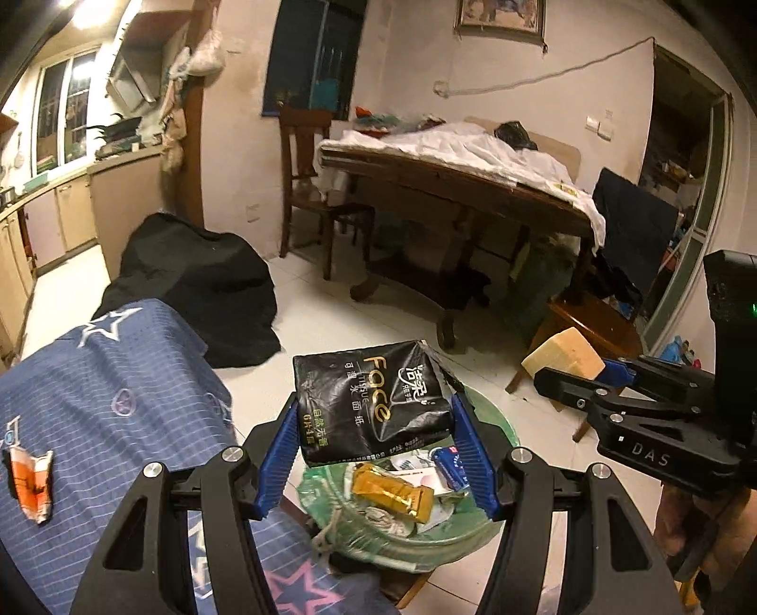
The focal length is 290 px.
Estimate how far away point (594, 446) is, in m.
0.83
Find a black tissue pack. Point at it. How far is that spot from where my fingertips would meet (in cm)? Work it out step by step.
Where the fingertips would meet: at (377, 399), depth ≈ 13.1 cm
Black tissue pack: at (372, 405), depth ≈ 10.3 cm
Ahead = object depth - fingertip depth = 10.3 - 13.1 = -2.8 cm
Right of the fingertips ≈ -0.2 cm
Down from the fingertips ≈ -0.5 cm
Total distance = sqrt(ahead^2 + right^2 + down^2) = sqrt((-2.8)^2 + (-0.2)^2 + (-0.5)^2) = 2.9 cm
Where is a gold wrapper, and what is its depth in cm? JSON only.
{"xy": [393, 492], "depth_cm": 30.9}
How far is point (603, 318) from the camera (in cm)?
81.0
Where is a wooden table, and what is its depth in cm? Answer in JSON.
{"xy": [464, 189], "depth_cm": 61.0}
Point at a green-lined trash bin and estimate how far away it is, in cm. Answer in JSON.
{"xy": [462, 535], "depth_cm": 21.7}
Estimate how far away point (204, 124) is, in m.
0.91
